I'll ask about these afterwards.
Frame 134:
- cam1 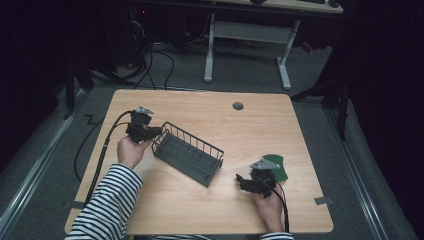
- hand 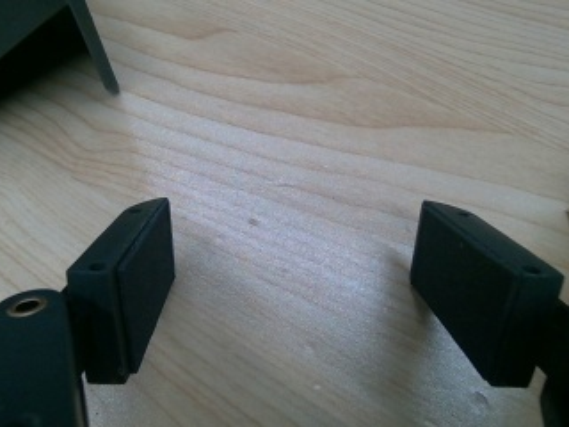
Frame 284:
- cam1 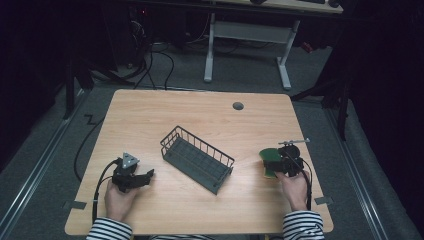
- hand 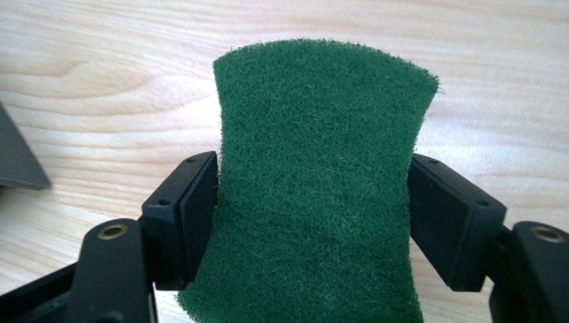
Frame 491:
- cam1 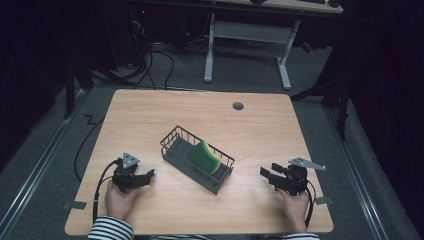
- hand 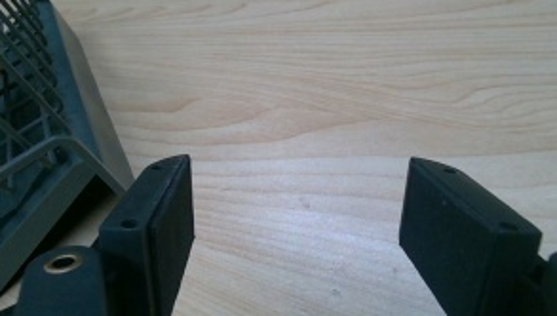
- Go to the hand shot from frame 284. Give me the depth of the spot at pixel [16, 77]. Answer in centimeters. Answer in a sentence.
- It's roughly 18.1 cm from the lens.
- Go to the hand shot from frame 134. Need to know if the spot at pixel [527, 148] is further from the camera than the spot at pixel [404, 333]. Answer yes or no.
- yes
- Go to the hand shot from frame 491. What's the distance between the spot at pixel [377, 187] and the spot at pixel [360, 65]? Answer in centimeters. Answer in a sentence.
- My estimate is 8.1 cm.
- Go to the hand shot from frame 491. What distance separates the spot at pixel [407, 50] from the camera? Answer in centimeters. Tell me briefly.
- Estimated at 22.3 cm.
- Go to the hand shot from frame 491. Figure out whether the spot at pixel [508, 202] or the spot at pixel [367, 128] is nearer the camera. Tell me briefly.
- The spot at pixel [508, 202], I think.
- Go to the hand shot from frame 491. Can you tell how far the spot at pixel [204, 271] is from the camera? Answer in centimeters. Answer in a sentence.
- I'd estimate 17.3 cm.
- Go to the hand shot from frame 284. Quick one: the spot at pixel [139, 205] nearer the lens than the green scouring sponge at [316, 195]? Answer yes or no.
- no
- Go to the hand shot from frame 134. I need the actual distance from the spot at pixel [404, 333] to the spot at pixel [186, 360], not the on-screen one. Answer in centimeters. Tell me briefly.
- Roughly 5.5 cm.
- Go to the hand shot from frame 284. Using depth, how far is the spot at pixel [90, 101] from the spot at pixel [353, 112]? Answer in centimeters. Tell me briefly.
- Best guess: 16.0 cm.
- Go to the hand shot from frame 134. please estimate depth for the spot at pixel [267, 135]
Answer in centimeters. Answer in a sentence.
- I'd say 12.8 cm.
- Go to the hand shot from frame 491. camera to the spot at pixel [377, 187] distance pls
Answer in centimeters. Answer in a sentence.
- It's 17.5 cm away.
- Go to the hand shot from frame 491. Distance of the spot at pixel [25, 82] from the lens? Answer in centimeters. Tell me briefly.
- Looks like 17.7 cm.
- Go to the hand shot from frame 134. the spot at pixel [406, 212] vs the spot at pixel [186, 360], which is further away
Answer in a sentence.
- The spot at pixel [406, 212], it's more distant.
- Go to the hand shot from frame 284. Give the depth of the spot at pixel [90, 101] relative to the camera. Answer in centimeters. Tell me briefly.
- Close to 17.2 cm.
